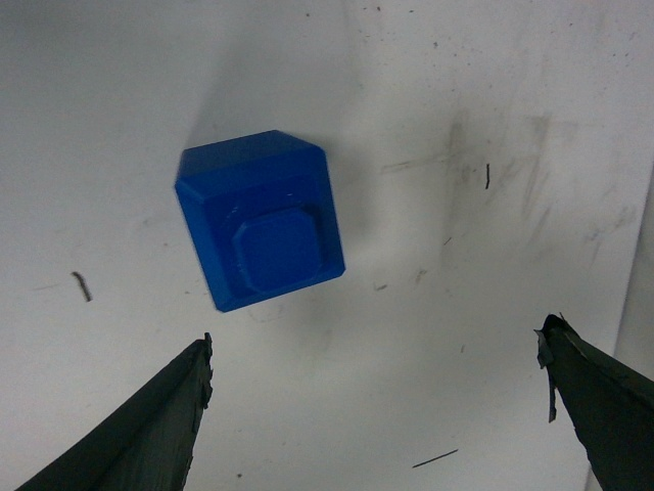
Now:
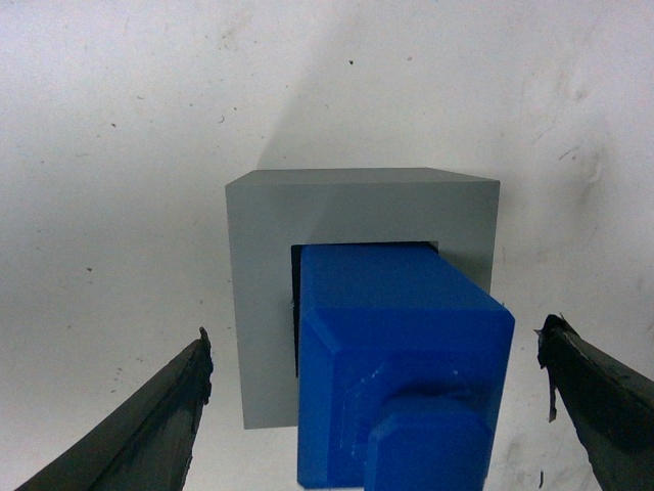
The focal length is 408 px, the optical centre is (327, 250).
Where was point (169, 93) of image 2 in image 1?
out of view
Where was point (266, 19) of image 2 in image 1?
out of view
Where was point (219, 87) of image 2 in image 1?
out of view
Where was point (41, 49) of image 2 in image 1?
out of view
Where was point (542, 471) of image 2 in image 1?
[484, 161]
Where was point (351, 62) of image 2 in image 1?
out of view
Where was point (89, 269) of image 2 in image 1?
out of view
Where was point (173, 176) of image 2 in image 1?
out of view
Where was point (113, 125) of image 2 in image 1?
out of view
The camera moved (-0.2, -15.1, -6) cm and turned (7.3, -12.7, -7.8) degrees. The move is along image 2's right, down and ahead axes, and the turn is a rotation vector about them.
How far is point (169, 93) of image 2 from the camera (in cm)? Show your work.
Match in image 1: out of view, so can't triangulate
Depth by eye: about 18.6 cm
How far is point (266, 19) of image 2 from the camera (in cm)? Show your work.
Match in image 1: out of view, so can't triangulate
Depth by eye: about 18.2 cm
